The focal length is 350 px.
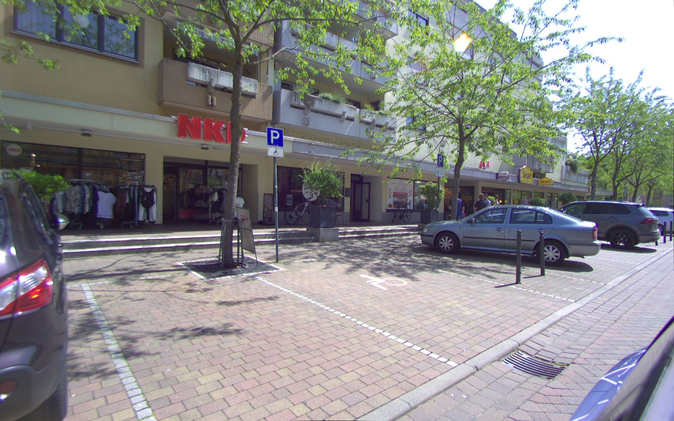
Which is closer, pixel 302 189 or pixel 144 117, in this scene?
pixel 144 117

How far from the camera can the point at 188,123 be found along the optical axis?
9.73m

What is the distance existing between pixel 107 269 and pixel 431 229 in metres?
7.91

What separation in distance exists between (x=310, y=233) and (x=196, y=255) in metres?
4.35

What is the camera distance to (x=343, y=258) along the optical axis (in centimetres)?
843

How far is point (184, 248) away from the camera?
870 cm

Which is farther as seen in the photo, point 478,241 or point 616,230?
point 616,230

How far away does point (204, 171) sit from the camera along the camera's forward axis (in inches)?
543

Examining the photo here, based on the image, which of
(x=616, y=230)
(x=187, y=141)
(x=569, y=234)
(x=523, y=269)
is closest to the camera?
(x=523, y=269)

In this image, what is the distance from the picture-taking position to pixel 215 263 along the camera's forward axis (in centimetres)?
729

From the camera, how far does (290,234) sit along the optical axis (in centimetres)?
1113

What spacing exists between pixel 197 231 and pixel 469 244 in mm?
7777

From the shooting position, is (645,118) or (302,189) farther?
(645,118)

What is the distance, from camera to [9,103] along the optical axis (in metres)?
7.58

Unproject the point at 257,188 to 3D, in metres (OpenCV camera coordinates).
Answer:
(-3.00, -0.69, 13.88)

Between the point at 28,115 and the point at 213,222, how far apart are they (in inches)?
270

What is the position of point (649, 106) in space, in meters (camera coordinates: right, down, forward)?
(20.12, -6.10, 22.13)

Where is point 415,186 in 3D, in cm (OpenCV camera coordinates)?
(494, -116, 2085)

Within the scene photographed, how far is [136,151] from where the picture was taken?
1101 centimetres

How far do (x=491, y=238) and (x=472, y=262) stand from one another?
1225 millimetres

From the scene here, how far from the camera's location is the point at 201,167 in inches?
539

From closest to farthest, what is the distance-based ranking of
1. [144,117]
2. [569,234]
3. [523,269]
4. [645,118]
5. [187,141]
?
[523,269]
[569,234]
[144,117]
[187,141]
[645,118]

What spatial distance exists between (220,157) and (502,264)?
9.73 m
